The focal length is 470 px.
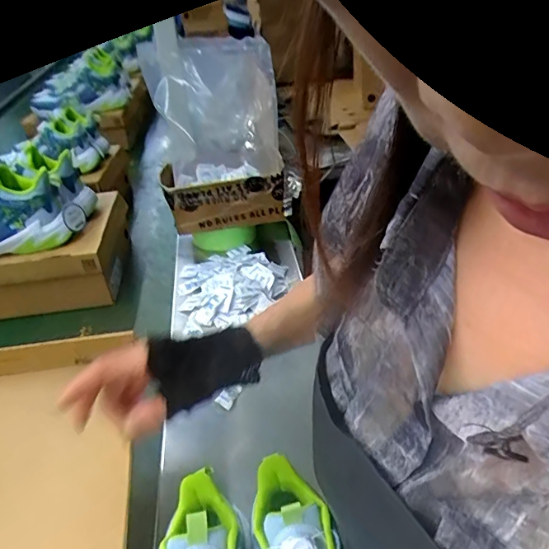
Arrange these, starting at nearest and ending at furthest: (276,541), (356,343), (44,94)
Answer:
(356,343)
(276,541)
(44,94)

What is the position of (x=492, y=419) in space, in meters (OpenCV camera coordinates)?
(0.078, 0.052, 0.169)

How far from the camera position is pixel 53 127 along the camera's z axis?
1152mm

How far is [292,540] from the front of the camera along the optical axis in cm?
37.3

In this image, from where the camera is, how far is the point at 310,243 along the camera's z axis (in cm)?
133.9

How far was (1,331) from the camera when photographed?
0.93 metres

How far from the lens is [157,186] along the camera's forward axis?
4.942 ft

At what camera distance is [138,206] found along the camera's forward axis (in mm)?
1294

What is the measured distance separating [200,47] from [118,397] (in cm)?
71.0

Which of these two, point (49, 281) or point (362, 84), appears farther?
point (362, 84)

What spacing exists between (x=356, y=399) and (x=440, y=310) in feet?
0.26

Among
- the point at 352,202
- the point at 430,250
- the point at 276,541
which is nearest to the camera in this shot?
the point at 430,250

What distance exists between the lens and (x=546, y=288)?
165 millimetres

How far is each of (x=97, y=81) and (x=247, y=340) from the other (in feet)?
4.83

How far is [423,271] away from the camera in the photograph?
0.20 meters

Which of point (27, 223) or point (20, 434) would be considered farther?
point (27, 223)

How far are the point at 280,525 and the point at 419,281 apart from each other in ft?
0.90

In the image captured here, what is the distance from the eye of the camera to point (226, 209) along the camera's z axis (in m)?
0.92

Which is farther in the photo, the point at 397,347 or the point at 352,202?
the point at 352,202

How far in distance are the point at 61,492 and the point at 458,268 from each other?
627mm

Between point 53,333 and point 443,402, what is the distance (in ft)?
2.84

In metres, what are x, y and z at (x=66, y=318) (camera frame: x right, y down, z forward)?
(-0.394, 0.083, 0.893)

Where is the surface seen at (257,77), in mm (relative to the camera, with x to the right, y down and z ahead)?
(-34, -390, 938)
